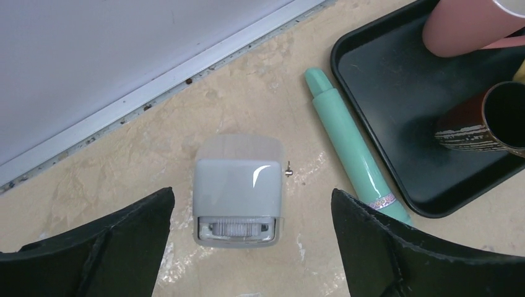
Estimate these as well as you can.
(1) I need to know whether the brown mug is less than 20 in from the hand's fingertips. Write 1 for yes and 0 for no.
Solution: 1
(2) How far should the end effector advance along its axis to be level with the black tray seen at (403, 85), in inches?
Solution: 8.1
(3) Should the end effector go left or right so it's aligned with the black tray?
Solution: right
